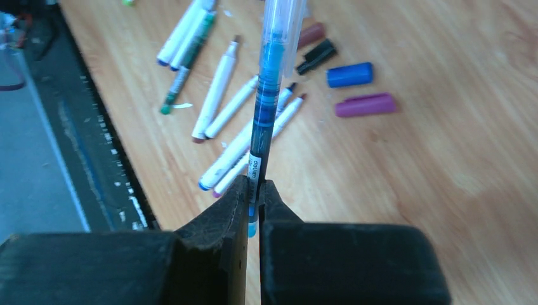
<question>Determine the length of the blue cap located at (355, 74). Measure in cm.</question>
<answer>3.2 cm</answer>
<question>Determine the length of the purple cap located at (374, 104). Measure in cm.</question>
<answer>4.1 cm</answer>
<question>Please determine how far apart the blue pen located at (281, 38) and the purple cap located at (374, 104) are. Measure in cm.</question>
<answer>11.8 cm</answer>
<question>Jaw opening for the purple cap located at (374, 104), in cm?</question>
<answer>1.5 cm</answer>
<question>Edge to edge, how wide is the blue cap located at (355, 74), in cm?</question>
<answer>1.5 cm</answer>
